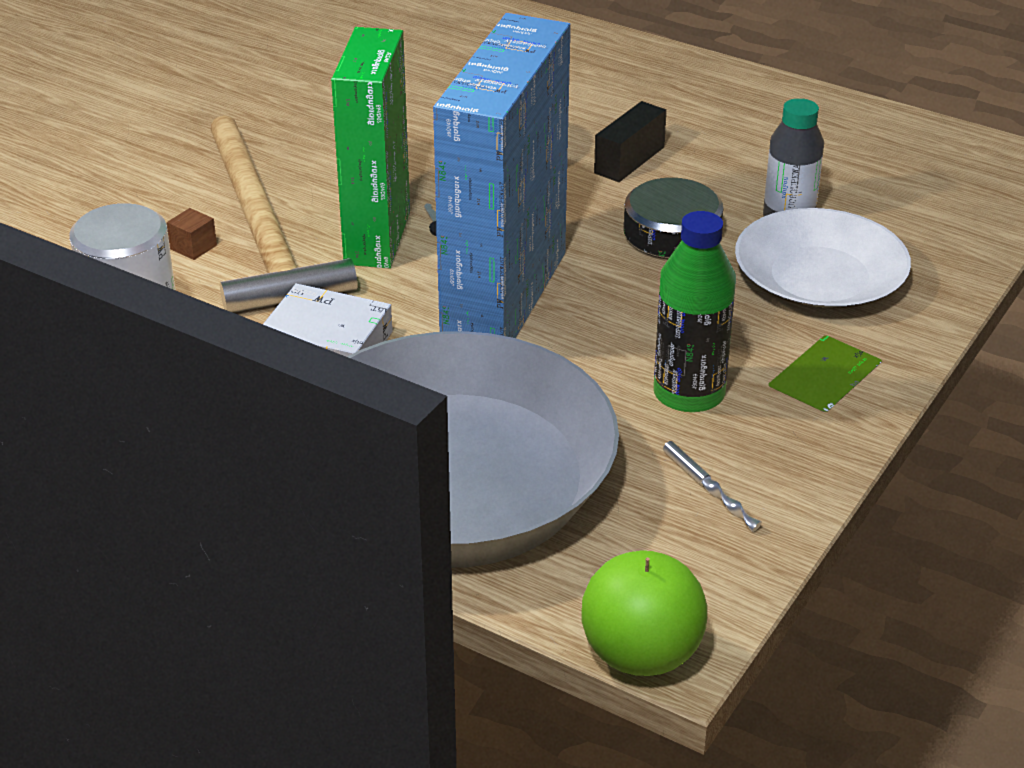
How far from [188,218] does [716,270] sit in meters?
0.488

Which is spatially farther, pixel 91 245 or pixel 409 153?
pixel 409 153

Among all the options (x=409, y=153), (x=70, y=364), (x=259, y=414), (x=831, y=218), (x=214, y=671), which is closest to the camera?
(x=259, y=414)

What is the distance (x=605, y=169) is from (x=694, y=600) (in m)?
0.611

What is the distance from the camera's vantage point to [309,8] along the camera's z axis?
194.3 cm

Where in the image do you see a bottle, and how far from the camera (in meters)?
[695, 318], 1.353 meters

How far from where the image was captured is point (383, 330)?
1467 millimetres

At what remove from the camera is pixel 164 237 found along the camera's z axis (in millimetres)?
1409

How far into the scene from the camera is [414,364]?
141.0cm

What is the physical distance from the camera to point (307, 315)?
57.39 inches

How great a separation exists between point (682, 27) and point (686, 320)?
2.071 m

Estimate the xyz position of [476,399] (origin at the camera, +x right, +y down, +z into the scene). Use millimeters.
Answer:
(-27, 12, 1413)

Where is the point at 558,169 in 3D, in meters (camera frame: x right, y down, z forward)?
(0.038, -0.175, 1.499)

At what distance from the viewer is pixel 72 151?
5.614ft

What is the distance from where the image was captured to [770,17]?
11.027ft

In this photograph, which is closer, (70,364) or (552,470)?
(70,364)

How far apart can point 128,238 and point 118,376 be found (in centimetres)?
68.8

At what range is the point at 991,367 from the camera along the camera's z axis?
2531 millimetres
